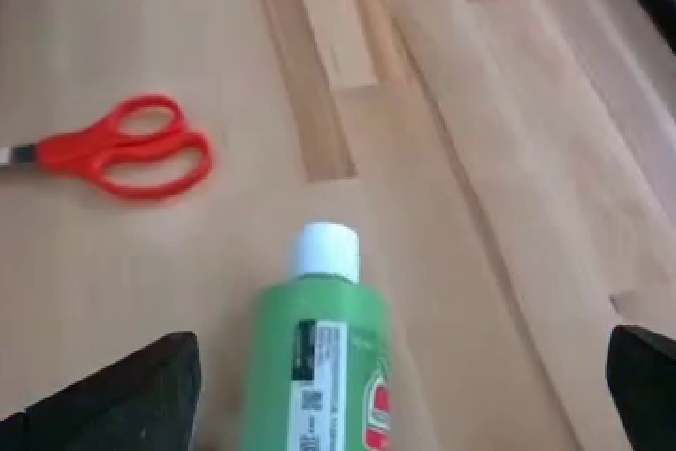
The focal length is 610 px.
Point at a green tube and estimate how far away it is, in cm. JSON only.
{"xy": [314, 436], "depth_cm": 18.3}
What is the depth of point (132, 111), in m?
0.294
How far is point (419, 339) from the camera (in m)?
0.247
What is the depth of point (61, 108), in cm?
29.8
